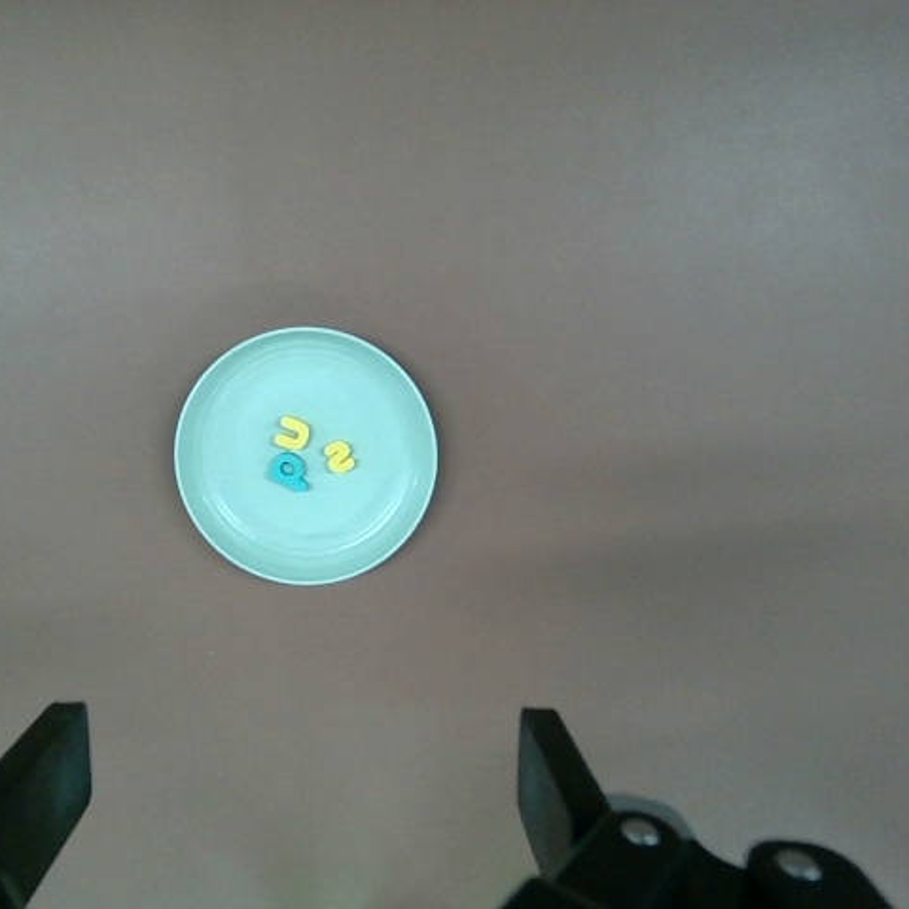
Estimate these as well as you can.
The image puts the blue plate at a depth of 22.9 inches.
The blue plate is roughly 7.8 inches across.
